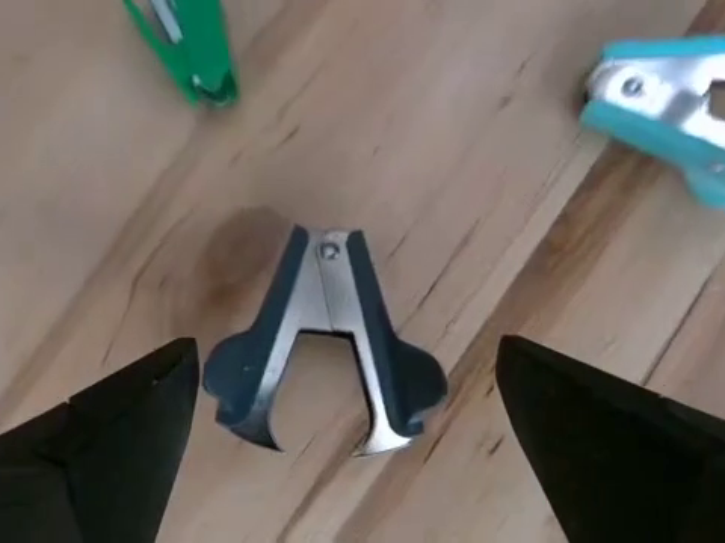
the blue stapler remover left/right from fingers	Right by 8.3 centimetres.
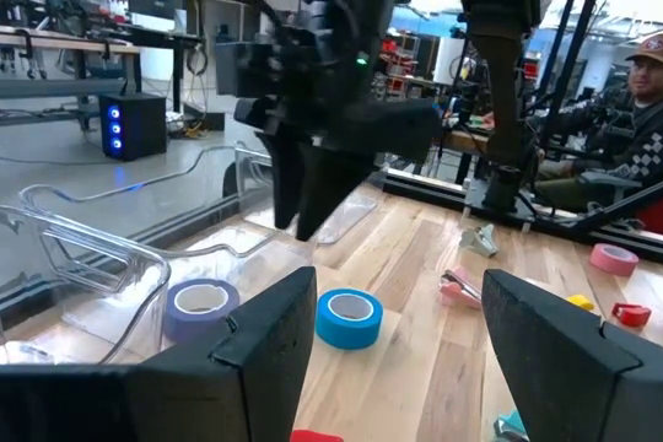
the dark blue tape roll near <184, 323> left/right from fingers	Left by 15.4 centimetres.
